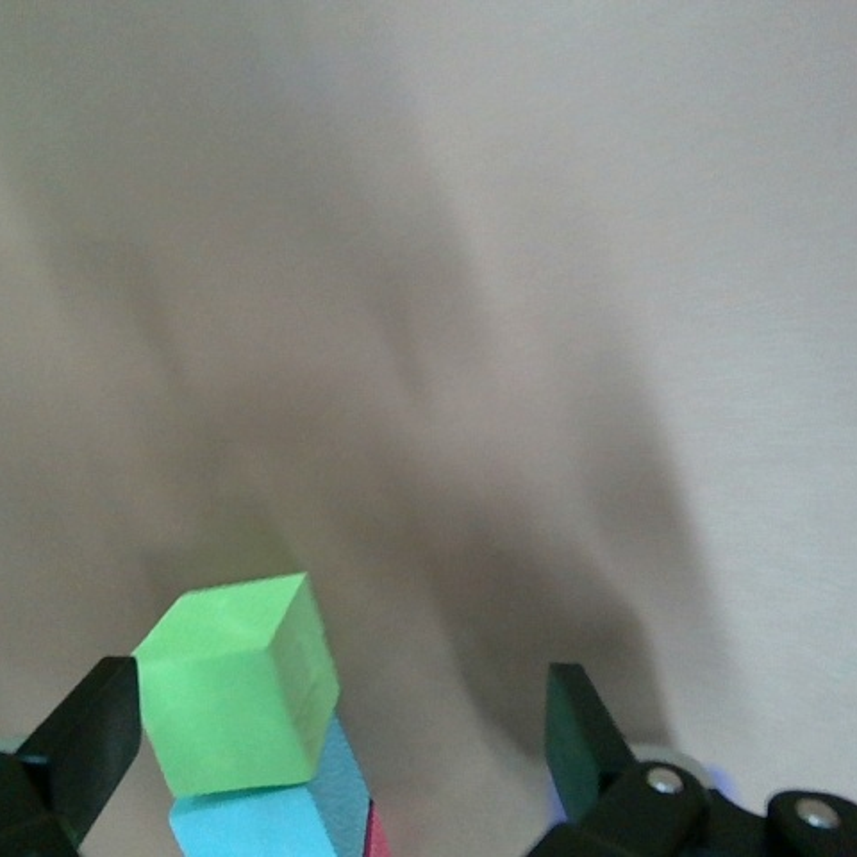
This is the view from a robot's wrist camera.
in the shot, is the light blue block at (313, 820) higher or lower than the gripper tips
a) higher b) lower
b
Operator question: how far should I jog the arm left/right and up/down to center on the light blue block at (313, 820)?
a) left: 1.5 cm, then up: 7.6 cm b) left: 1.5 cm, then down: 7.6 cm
b
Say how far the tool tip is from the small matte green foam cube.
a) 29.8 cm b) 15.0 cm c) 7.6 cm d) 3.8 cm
c
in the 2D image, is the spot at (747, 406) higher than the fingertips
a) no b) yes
b
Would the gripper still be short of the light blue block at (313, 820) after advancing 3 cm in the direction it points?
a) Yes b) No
a
